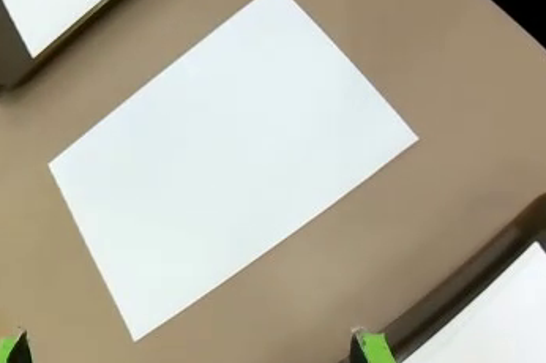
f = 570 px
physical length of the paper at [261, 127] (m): 0.294
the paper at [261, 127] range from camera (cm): 49.6
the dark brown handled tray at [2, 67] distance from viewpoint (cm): 64.3
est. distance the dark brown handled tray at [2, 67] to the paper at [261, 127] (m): 0.334
